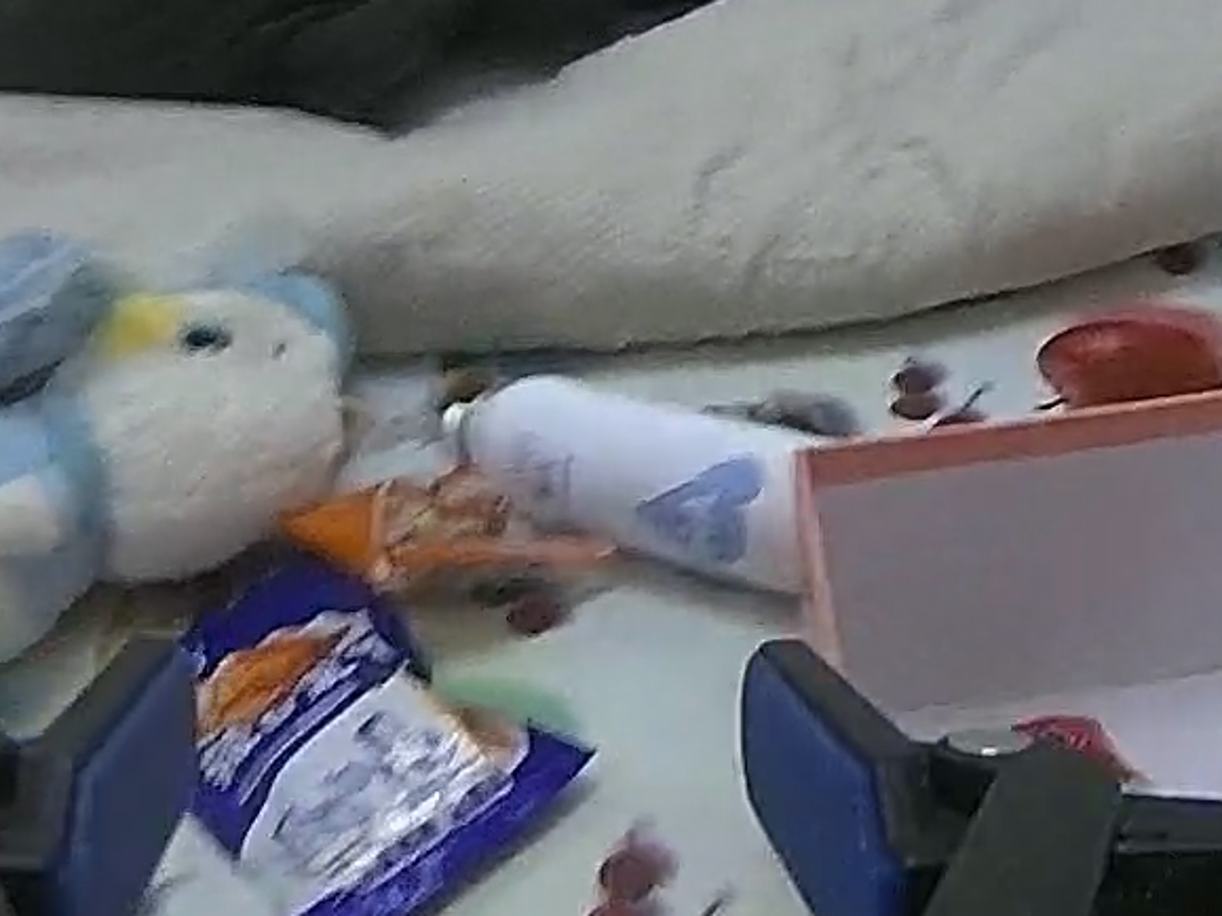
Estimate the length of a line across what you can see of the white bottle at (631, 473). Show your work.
True size ≈ 5.4 cm
Edges: (615, 540), (649, 401)
Size in pixels = √((649 - 615)² + (540 - 401)²) = 143 px
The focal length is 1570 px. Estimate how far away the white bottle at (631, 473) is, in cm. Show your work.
Distance from the camera = focal length × true size / size in pixels = 1570 × 5.4 / 143 = 59.3 cm
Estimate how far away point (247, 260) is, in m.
0.699
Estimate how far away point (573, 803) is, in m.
0.497
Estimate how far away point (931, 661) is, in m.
0.490
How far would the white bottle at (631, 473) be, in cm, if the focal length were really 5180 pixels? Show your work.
Distance from the camera = focal length × true size / size in pixels = 5180 × 5.4 / 143 = 195.6 cm
